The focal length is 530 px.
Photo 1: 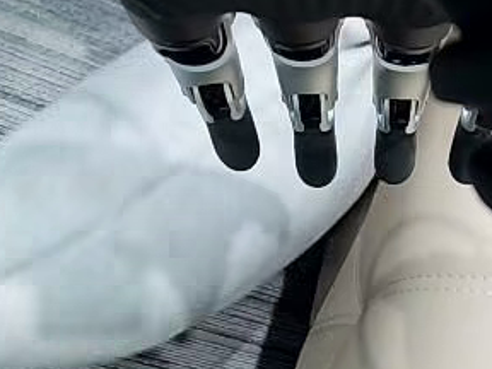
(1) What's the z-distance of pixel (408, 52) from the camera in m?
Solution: 0.140 m.
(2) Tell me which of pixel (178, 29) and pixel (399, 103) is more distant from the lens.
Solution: Pixel (399, 103).
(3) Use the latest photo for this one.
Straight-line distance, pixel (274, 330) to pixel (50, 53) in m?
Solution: 0.388 m.
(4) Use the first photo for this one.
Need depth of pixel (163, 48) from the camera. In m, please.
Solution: 0.140 m.
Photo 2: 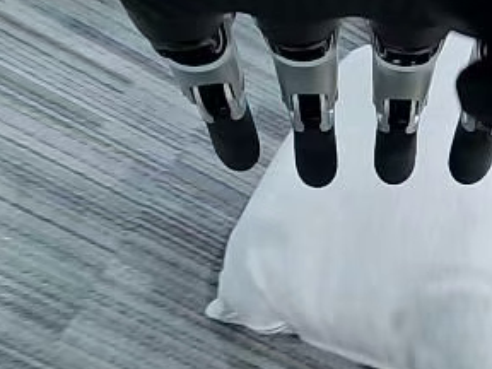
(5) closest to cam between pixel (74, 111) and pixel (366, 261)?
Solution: Pixel (366, 261).
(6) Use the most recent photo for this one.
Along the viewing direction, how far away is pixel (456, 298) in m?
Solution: 0.356 m.
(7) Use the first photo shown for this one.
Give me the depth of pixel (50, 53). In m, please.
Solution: 0.668 m.
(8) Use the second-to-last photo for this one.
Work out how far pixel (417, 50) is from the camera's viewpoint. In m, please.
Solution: 0.137 m.
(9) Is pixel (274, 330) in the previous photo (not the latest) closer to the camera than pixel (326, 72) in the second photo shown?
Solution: No.
